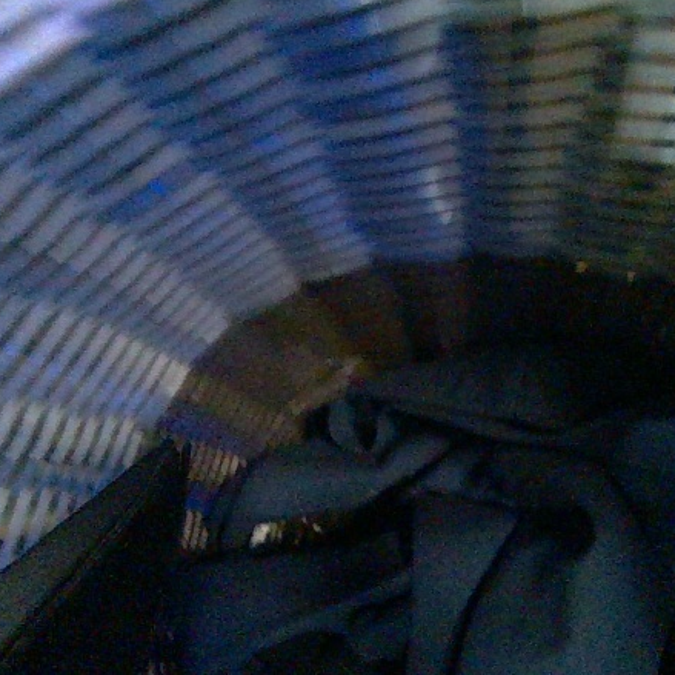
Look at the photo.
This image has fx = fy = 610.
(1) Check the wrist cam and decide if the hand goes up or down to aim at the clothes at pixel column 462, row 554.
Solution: down
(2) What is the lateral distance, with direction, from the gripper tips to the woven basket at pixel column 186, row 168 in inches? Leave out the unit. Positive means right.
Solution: -2.5
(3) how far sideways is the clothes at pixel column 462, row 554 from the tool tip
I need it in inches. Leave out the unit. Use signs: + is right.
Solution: 1.1
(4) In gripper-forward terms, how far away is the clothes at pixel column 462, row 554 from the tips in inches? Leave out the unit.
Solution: 3.3
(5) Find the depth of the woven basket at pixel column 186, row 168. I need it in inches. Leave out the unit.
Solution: 7.1
